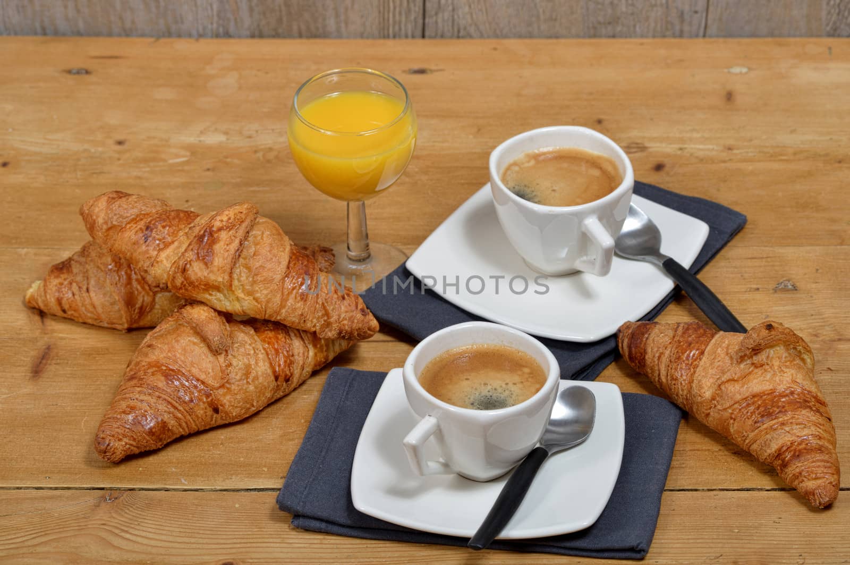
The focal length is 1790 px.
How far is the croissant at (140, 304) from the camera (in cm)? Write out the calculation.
Edges: (56, 263), (331, 269)
Actual size parallel to the image plane ≈ 16.5 cm
Size in pixels = sqrt((331 - 56)^2 + (269 - 263)^2) = 275 px
Depth = focal length * actual size / size in pixels = 1790 * 16.5 / 275 = 107.4 cm
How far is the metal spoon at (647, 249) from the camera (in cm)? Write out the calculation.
Edges: (626, 215), (744, 333)
Actual size parallel to the image plane ≈ 10.2 cm
Size in pixels = sqrt((744 - 626)^2 + (333 - 215)^2) = 167 px
Depth = focal length * actual size / size in pixels = 1790 * 10.2 / 167 = 109.3 cm
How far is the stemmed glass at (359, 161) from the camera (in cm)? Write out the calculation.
Edges: (354, 69), (354, 281)
Actual size parallel to the image plane ≈ 13.0 cm
Size in pixels = 281 - 69 = 212 px
Depth = focal length * actual size / size in pixels = 1790 * 13.0 / 212 = 109.8 cm
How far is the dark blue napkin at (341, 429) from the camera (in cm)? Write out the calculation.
Edges: (297, 451), (665, 482)
Actual size parallel to the image plane ≈ 20.0 cm
Size in pixels = sqrt((665 - 297)^2 + (482 - 451)^2) = 369 px
Depth = focal length * actual size / size in pixels = 1790 * 20.0 / 369 = 97.0 cm
